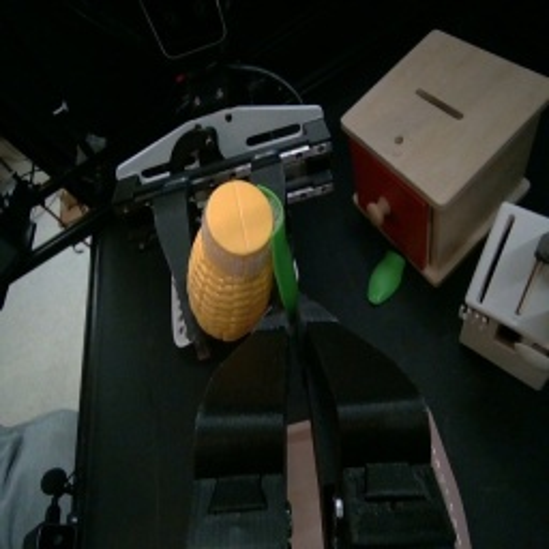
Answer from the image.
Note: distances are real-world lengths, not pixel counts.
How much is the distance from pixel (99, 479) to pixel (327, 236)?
39 cm.
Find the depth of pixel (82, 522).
41 cm.
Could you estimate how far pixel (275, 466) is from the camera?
7 cm.
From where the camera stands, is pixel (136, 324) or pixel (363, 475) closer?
Pixel (363, 475).
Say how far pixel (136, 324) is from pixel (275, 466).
53 cm.
